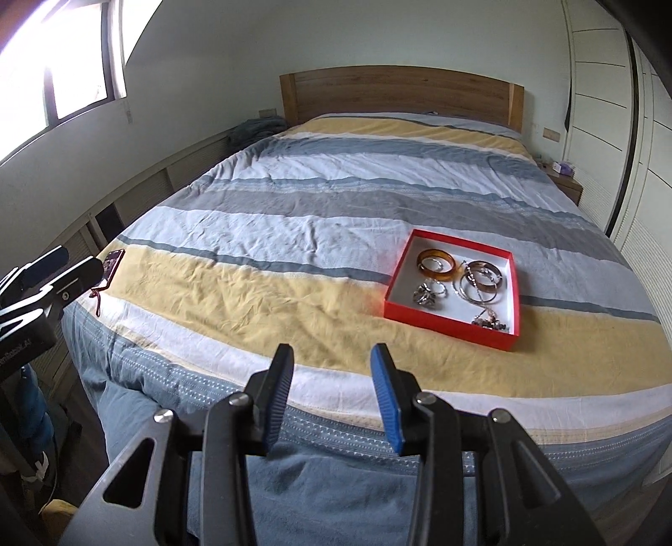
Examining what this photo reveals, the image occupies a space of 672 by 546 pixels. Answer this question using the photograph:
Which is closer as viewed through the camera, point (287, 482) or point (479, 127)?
point (287, 482)

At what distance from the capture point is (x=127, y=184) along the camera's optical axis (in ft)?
3.47

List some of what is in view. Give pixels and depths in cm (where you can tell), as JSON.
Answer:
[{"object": "amber bangle", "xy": [437, 265]}, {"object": "phone", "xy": [112, 264], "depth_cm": 54.8}, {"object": "shallow red box", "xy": [445, 324], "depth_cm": 32.2}]

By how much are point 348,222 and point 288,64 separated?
1869mm

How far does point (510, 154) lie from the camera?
104.7 cm

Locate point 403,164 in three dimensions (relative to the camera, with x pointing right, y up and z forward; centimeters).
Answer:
(26.6, 44.3, 86.8)

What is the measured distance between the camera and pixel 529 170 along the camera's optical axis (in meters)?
0.91

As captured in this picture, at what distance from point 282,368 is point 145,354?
36.9 centimetres

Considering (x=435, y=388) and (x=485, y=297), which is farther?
(x=485, y=297)

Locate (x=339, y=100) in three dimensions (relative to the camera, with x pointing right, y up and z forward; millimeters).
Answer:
(51, 1368, 1582)

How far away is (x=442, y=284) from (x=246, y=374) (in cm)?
33.8

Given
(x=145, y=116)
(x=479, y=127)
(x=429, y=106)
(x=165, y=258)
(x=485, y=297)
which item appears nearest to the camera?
(x=485, y=297)

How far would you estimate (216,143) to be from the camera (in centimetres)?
168.1

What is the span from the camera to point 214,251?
537 millimetres

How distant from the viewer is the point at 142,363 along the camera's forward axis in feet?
1.01

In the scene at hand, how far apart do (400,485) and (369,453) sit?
0.05 meters

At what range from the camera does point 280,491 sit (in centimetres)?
20.0

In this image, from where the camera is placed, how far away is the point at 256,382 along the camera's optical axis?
8.8 cm
